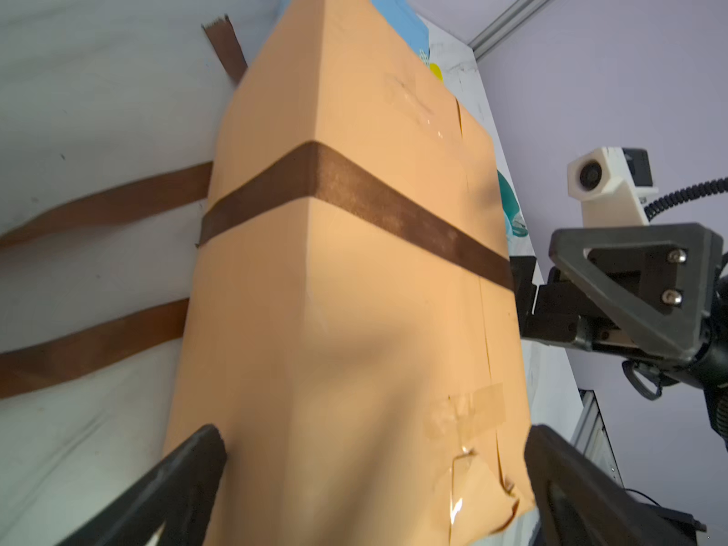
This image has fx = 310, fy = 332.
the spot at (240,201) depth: 141 mm
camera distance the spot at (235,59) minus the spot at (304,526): 176 mm
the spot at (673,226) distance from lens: 154 mm
